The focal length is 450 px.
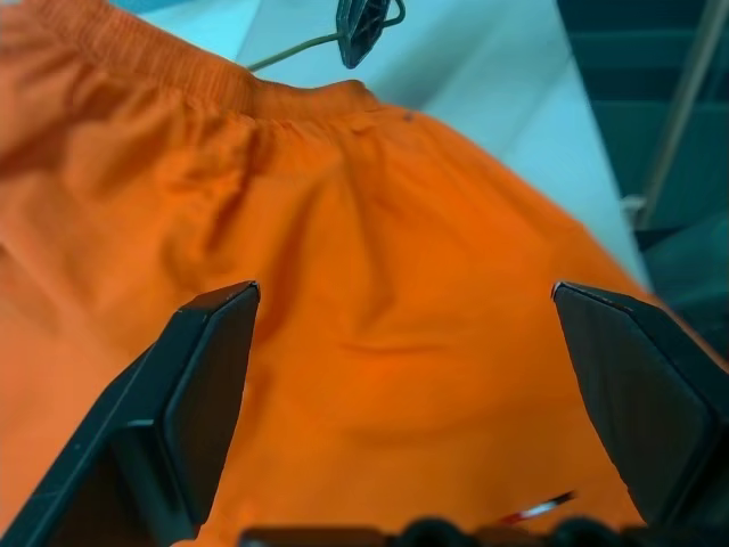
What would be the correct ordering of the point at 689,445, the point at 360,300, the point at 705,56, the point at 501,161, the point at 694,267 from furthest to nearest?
the point at 705,56, the point at 694,267, the point at 501,161, the point at 360,300, the point at 689,445

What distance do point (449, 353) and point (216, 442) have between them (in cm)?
17.2

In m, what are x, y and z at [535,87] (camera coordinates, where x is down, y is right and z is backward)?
(-0.159, 0.149, -0.377)

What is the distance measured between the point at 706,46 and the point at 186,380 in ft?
3.24

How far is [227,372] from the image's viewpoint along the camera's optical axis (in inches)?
3.17

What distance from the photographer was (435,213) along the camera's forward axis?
280 mm

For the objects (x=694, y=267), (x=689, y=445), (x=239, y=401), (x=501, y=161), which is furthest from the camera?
(x=694, y=267)

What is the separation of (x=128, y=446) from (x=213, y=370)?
18 mm

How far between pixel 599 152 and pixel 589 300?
271mm

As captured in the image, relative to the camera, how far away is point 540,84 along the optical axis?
378 millimetres

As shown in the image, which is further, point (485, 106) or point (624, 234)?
point (485, 106)

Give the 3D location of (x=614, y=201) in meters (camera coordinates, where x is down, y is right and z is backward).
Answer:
(-0.047, 0.164, -0.287)

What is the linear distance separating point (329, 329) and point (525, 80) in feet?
0.96

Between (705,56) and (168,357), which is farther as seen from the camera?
(705,56)

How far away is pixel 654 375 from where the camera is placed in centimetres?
7.0

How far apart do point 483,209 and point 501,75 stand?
0.19m

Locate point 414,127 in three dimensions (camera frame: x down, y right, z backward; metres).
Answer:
(-0.104, 0.038, -0.318)

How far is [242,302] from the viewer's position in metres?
0.09

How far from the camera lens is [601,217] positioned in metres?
0.28

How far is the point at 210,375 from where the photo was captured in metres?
0.07

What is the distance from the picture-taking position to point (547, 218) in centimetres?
26.1

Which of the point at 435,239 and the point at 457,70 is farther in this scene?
the point at 457,70

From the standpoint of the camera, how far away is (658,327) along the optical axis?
2.94 inches
